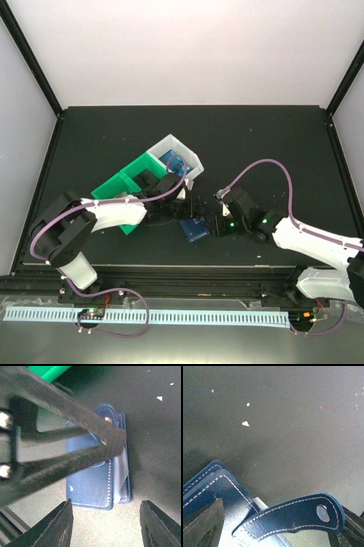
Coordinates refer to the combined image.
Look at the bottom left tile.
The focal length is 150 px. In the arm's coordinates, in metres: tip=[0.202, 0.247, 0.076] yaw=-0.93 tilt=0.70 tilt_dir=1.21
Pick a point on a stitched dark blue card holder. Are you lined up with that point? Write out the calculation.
Stitched dark blue card holder: at (90, 486)
Where the gripper would land if it went straight down: (131, 495)
Error right in the picture ≈ -0.025 m
Error up in the picture ≈ 0.011 m
Picture right, in the arm's axes = (cos(yaw), sin(yaw)) = (cos(-0.93), sin(-0.93)) = (0.598, -0.802)
Picture up, in the arm's axes = (-sin(yaw), cos(yaw)) = (0.802, 0.598)
Move = error right × picture right + error up × picture up = -0.025 × (0.598, -0.802) + 0.011 × (0.802, 0.598) = (-0.006, 0.027) m
Goal = tip + move = (0.202, 0.247) + (-0.006, 0.027) = (0.196, 0.274) m
Length of the move = √((-0.006)² + 0.027²) = 0.028 m
Lined up (within 0.02 m)? 0.028 ≥ 0.02, so no
